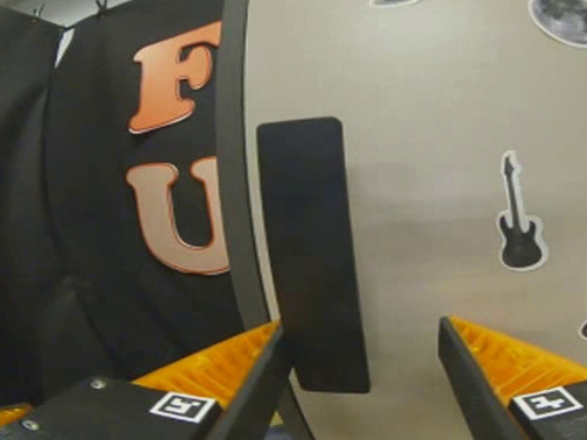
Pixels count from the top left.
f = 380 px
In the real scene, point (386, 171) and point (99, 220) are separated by 80.4 cm, point to point.
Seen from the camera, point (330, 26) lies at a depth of 16.3 cm.
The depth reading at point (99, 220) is 78.9 cm.
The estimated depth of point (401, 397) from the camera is 16.7 cm.
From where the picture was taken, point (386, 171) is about 15.9 cm away.
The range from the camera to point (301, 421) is 18.4 cm.
